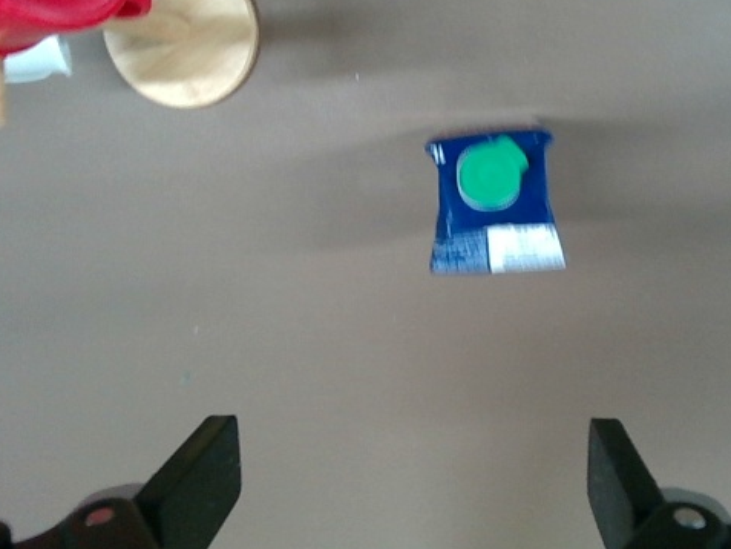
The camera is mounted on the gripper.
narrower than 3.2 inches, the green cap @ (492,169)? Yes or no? Yes
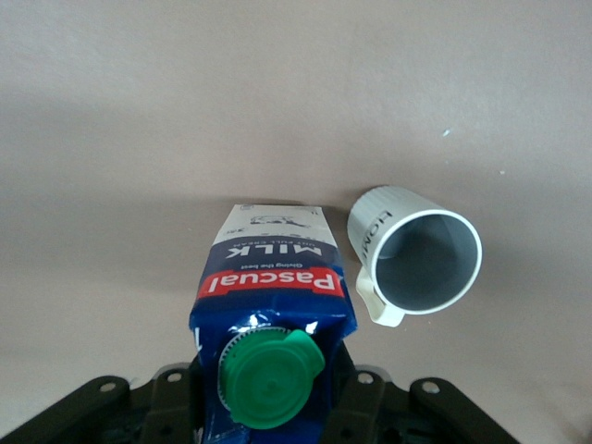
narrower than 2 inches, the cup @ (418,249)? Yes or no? No
